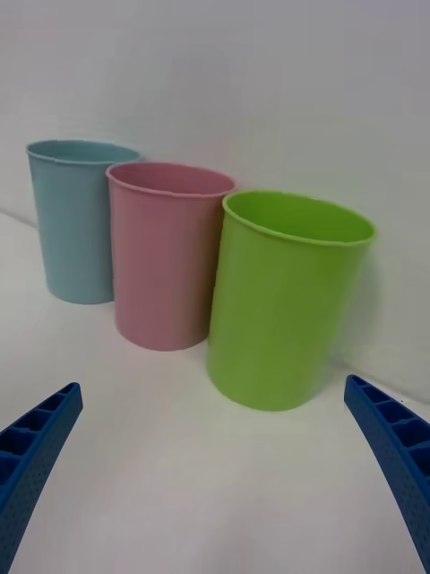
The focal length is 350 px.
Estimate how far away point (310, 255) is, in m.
0.31
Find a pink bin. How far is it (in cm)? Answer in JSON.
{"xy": [166, 236], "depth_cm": 40.3}
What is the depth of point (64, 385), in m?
0.42
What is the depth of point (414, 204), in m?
0.39
